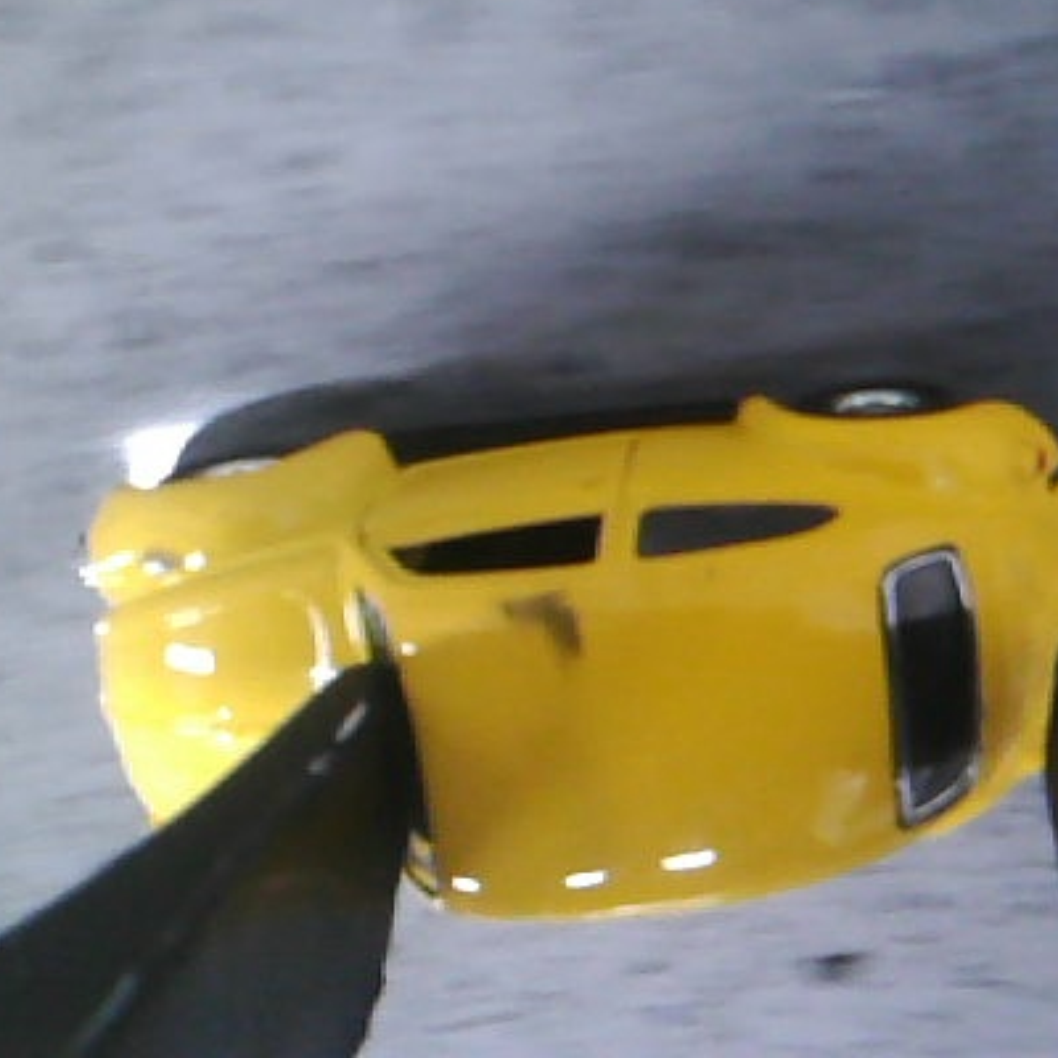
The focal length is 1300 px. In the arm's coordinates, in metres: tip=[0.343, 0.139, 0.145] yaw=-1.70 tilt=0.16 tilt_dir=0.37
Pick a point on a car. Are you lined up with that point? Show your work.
Car: pixel (720, 649)
Spot straight below the gripper: (750, 750)
Error right in the picture ~ -0.003 m
Error up in the picture ~ 0.012 m
Picture right, in the arm's axes = (cos(yaw), sin(yaw)) = (cos(-1.70), sin(-1.70)) = (-0.129, -0.992)
Picture up, in the arm's axes = (-sin(yaw), cos(yaw)) = (0.992, -0.129)
Move = error right * picture right + error up * picture up = -0.003 * (-0.129, -0.992) + 0.012 * (0.992, -0.129) = (0.012, 0.001) m
Target = tip + move = (0.343, 0.139) + (0.012, 0.001) = (0.355, 0.140) m
Distance to move = sqrt(0.012**2 + 0.001**2) = 0.012 m
Lined up (within 0.02 m)? 0.012 < 0.02, so yes
